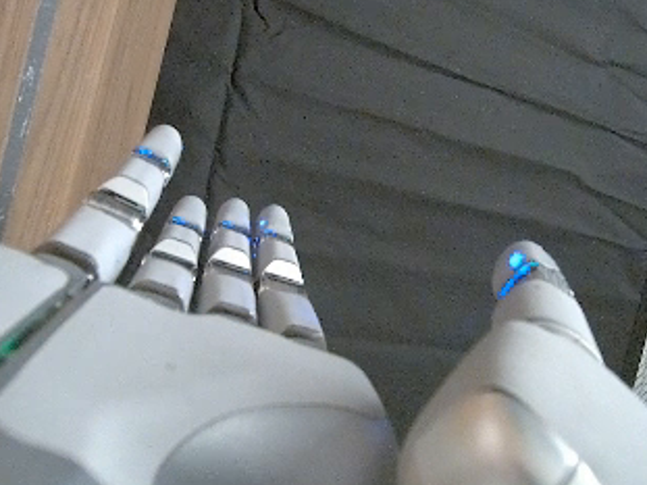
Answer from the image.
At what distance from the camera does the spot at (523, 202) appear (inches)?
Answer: The camera is 28.2 in from the spot at (523, 202).
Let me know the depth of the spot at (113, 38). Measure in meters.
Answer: Estimated at 0.302 m.
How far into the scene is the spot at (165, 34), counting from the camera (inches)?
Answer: Its depth is about 17.3 in.
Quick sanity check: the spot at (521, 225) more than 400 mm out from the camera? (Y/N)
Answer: Y
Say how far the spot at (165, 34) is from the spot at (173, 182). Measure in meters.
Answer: About 0.170 m, straight-line.
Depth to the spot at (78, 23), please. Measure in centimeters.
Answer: Maybe 24.3 cm.
